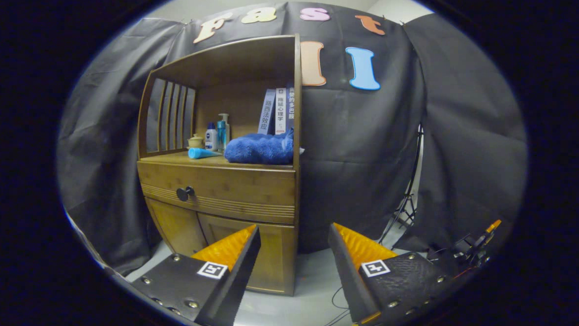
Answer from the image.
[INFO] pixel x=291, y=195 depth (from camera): 333mm
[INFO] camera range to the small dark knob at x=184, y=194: 326mm
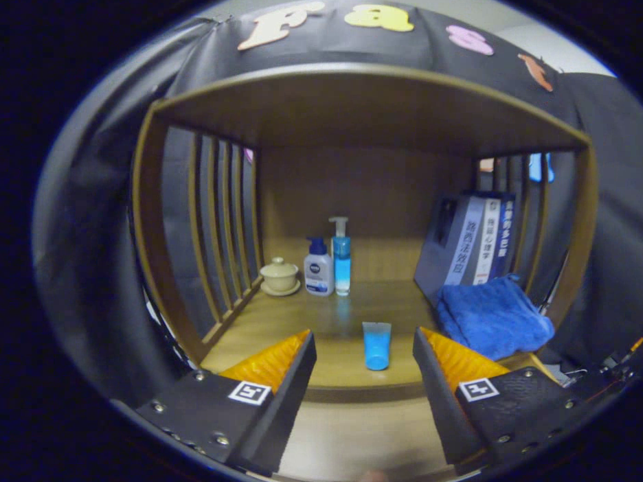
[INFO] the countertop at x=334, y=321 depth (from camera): 378mm
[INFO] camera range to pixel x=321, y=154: 484mm
